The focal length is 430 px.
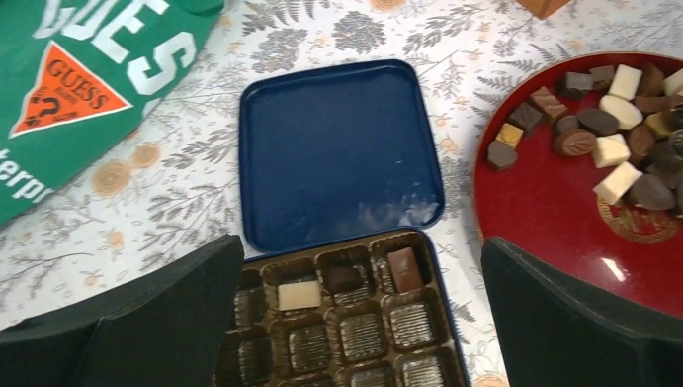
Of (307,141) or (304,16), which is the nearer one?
(307,141)

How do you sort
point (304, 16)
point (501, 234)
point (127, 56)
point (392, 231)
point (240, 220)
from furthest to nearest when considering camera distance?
1. point (304, 16)
2. point (127, 56)
3. point (240, 220)
4. point (501, 234)
5. point (392, 231)

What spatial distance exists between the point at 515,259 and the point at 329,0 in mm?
457

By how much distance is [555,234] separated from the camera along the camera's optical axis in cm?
35.8

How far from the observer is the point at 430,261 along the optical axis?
31.7 cm

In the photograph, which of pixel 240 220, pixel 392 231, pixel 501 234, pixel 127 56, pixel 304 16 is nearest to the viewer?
pixel 392 231

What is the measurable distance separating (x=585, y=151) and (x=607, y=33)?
0.535ft

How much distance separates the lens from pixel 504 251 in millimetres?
125

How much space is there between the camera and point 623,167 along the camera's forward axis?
1.170ft

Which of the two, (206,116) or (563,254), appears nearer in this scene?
(563,254)

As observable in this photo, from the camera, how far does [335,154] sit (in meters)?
0.42

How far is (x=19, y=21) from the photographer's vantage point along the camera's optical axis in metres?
0.46

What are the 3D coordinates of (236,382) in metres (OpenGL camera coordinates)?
(-0.083, -0.150, -0.343)

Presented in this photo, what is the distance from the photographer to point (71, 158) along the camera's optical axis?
427 mm

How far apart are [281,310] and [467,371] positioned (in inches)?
6.00

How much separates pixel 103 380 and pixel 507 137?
37.2 centimetres

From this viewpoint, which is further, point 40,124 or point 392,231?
point 40,124

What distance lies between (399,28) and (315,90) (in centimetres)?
12.1

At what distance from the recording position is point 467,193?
0.39m

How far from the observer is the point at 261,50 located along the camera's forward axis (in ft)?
1.57

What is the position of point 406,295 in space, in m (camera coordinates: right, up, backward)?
(0.051, -0.078, -0.325)

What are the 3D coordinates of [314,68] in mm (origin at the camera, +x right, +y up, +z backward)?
(-27, 131, -448)

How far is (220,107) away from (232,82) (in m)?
0.03
